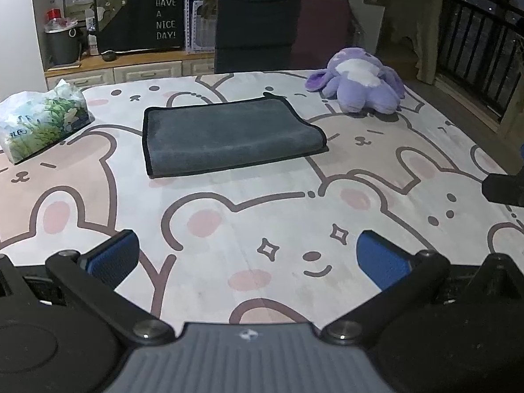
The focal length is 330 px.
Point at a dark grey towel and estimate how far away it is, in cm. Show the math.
Location: (193, 139)
Edges: (142, 144), (310, 124)
Size in the image = sqrt((310 - 142)**2 + (144 - 124)**2) = 169 px
Actual size ~ 29.8 cm
Depth = focal length * actual size / size in the image = 330 * 29.8 / 169 = 58.2 cm
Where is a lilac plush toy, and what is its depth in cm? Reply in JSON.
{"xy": [360, 81], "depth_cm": 67.7}
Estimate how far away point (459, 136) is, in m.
0.663
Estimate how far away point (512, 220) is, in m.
0.452
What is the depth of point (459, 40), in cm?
249.8
